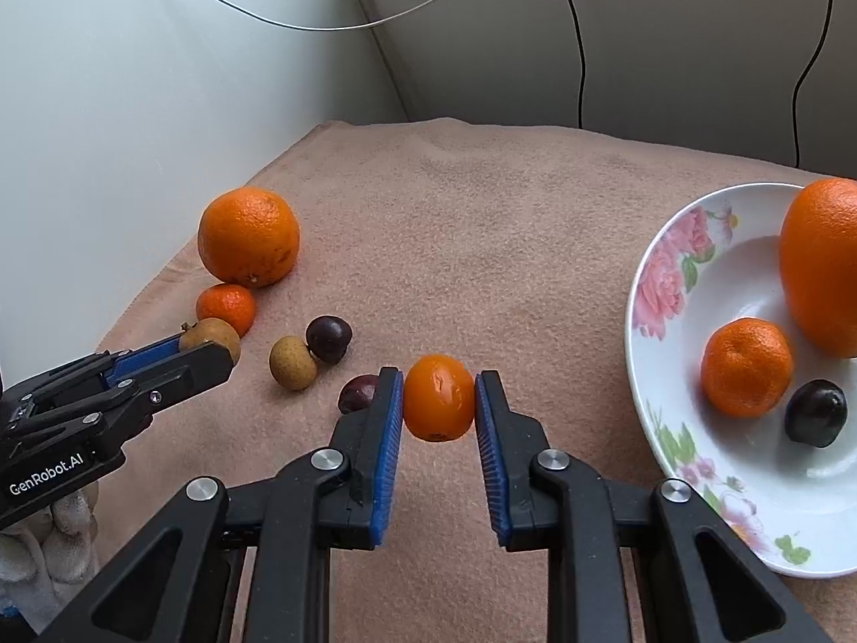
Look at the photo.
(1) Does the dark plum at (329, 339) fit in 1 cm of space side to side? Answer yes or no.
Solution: no
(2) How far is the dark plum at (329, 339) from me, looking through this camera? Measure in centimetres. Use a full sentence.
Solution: From where the picture was taken, the dark plum at (329, 339) is about 20.3 cm away.
